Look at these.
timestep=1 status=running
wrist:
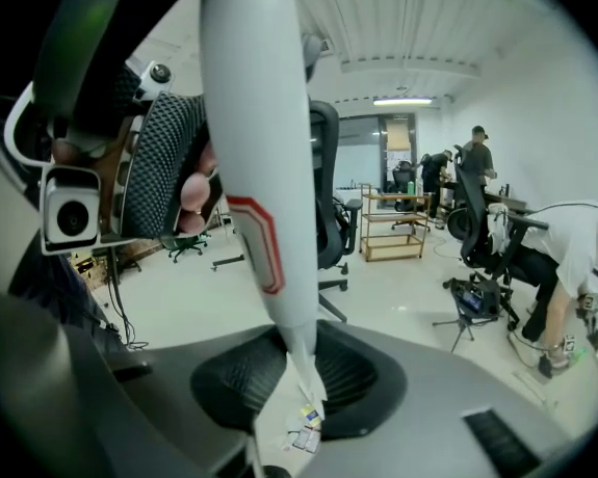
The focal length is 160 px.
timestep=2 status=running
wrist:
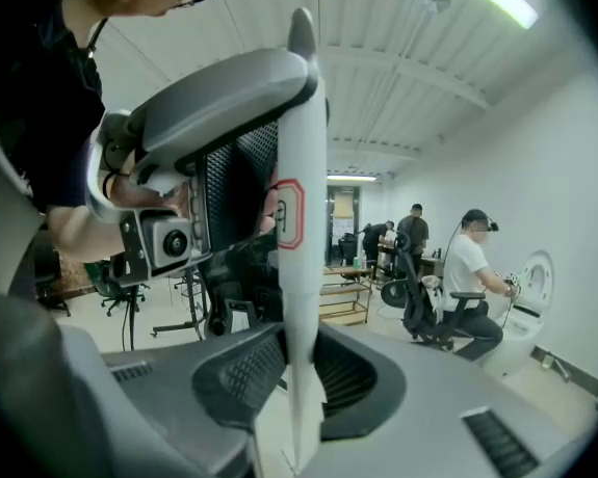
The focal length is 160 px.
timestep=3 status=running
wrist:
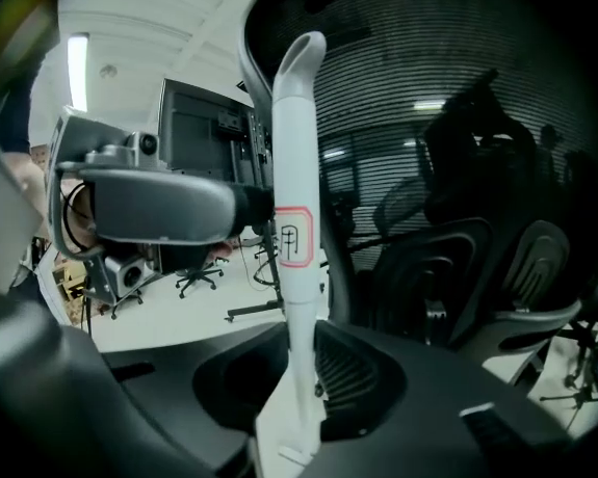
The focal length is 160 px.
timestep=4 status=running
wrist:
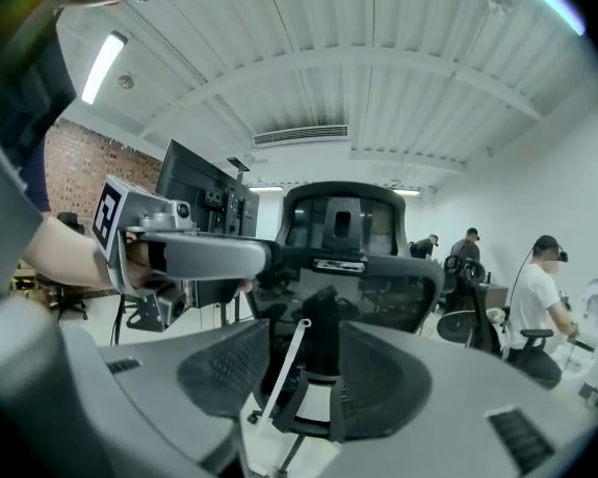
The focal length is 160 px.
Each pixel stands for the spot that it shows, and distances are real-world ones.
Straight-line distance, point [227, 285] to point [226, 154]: 139 inches.
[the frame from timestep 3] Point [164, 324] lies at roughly 43 inches from the camera.
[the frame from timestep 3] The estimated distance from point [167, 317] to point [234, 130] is 69 inches.
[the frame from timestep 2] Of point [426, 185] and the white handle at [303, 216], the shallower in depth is the white handle at [303, 216].
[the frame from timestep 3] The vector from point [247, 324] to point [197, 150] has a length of 49 inches.
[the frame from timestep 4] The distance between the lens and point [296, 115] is 76 inches.
